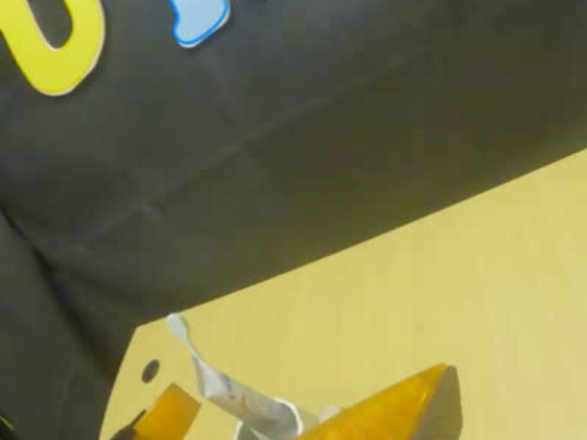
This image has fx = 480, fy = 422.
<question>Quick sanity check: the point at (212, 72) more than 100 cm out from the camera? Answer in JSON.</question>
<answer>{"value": false}</answer>
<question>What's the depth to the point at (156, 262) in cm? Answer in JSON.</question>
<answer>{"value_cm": 105.7}</answer>
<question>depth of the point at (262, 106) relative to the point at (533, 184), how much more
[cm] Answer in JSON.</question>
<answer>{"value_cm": 16.1}</answer>
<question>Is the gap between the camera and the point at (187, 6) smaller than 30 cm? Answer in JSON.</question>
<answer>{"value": false}</answer>
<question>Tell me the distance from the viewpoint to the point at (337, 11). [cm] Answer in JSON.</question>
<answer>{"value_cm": 55.8}</answer>
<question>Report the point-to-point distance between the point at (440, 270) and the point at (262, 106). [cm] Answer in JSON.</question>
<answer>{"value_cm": 36.6}</answer>
